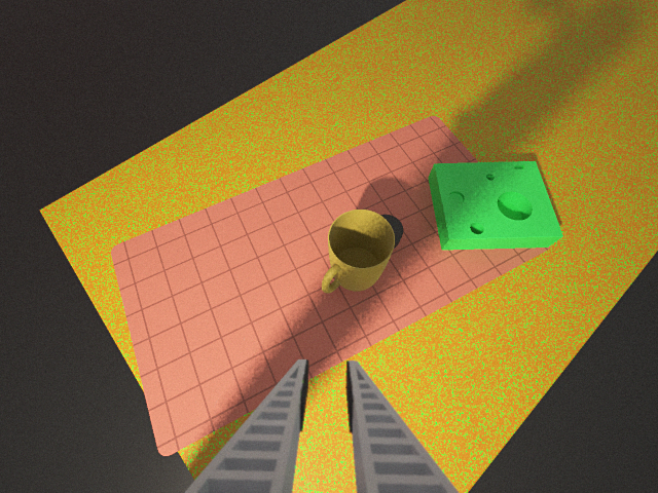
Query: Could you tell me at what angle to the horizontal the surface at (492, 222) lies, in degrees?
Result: 0°.
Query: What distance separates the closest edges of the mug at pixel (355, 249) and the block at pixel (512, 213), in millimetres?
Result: 94 millimeters.
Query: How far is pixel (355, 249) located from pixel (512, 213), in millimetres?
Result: 250 millimeters.
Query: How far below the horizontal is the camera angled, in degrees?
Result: 65°.
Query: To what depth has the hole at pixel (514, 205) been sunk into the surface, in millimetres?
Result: 28 millimeters.
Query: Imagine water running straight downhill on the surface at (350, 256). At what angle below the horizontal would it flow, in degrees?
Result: 0°.
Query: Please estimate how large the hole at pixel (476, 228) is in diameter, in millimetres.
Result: 19 millimeters.
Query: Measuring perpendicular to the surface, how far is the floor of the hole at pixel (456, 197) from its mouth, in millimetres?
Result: 5 millimeters.
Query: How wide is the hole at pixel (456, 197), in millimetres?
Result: 22 millimeters.
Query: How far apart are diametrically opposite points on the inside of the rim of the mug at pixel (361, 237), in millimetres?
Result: 76 millimeters.
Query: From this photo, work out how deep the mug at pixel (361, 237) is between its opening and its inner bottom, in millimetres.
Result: 98 millimeters.
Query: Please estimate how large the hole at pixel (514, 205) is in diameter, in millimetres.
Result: 50 millimeters.
